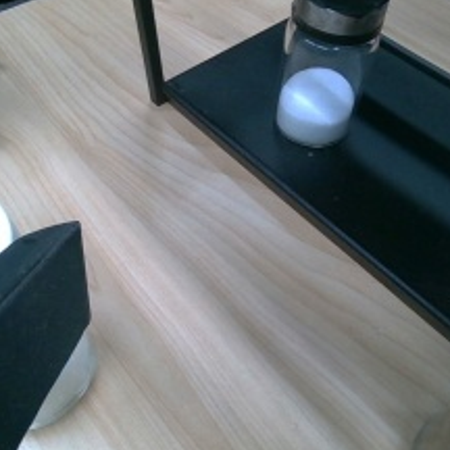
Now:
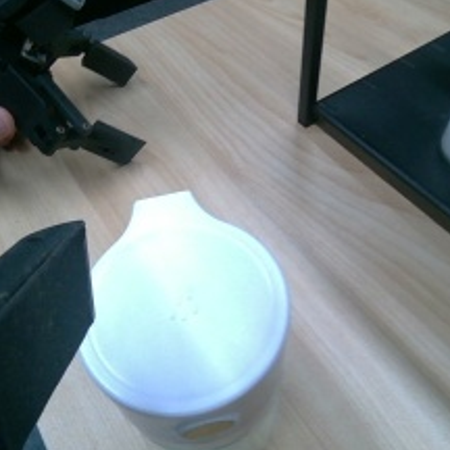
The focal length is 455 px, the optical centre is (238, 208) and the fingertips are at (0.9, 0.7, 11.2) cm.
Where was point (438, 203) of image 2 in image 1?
[265, 169]
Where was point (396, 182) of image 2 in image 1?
[233, 152]
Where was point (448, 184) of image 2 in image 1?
[277, 152]
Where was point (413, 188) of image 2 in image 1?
[245, 157]
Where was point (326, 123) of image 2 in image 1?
[174, 101]
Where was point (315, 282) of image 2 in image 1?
[151, 248]
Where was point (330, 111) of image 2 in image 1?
[176, 89]
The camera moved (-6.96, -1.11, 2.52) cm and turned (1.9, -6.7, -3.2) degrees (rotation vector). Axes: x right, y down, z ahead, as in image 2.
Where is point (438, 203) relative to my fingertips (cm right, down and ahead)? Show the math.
In image 1: (265, 169)
Lens distortion: small
Without the rotation = (265, 169) rotated by (-1.9, 6.7, 3.2) degrees = (321, 187)
Shift in x = 321 − 438 = -117 px
Pixels from centre = 321 − 238 = 83 px
Depth = (focal length × move right − pixels from centre × move ahead) / shift = (455 × (-6.96) − 83 × 2.52) / (-117) = (-3166.8 − 209.16) / (-117) = -3375.96 / (-117) = 28.9 cm
Right of the camera = (x − centre x) × depth / focal length = (438 − 238) × 28.9 / 455 = 12.7 cm
Down from the camera = (y − centre y) × depth / focal length = (203 − 208) × 28.9 / 455 = -0.3 cm
From the fingertips = (right, down, depth) − fingertips = (12.7, -0.3, 28.9) − (0.9, 0.7, 11.2) = (11.8, -1.0, 17.7) cm
Between the fingers? no
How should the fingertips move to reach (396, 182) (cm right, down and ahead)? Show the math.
In image 1: (233, 152)
Lens distortion: small
Without the rotation = (233, 152) rotated by (-1.9, 6.7, 3.2) degrees = (289, 168)
Shift in x = 289 − 396 = -107 px
Pixels from centre = 289 − 238 = 51 px
Depth = (focal length × move right − pixels from centre × move ahead) / shift = (455 × (-6.96) − 51 × 2.52) / (-107) = (-3166.8 − 128.52) / (-107) = -3295.32 / (-107) = 30.8 cm
Right of the camera = (x − centre x) × depth / focal length = (396 − 238) × 30.8 / 455 = 10.7 cm
Down from the camera = (y − centre y) × depth / focal length = (182 − 208) × 30.8 / 455 = -1.8 cm
From the fingertips = (right, down, depth) − fingertips = (10.7, -1.8, 30.8) − (0.9, 0.7, 11.2) = (9.8, -2.5, 19.6) cm
Between the fingers? no
